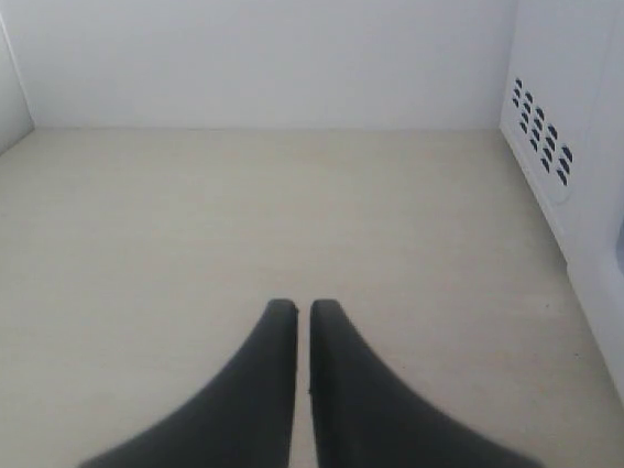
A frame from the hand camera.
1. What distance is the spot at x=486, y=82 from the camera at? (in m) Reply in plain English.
Its depth is about 0.61 m.
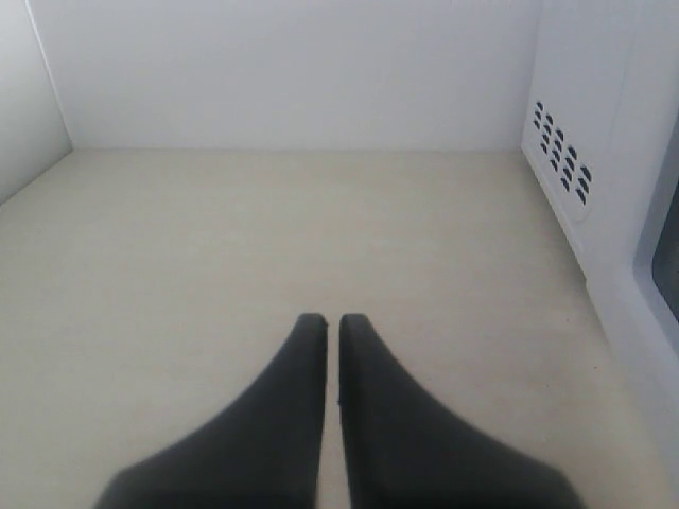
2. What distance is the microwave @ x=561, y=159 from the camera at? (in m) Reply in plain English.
Its depth is about 0.49 m.
